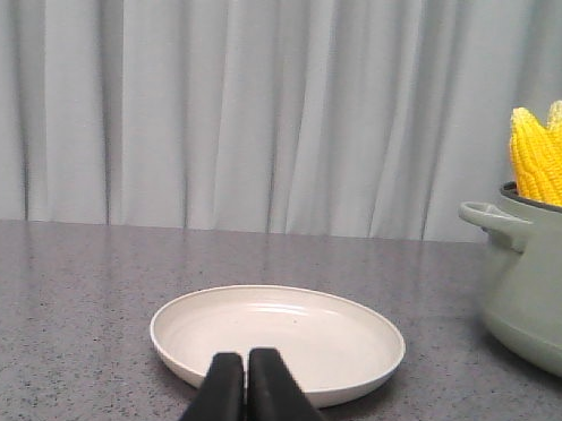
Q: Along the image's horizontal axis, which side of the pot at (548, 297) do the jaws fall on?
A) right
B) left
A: B
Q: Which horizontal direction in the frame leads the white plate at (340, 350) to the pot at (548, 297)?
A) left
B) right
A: B
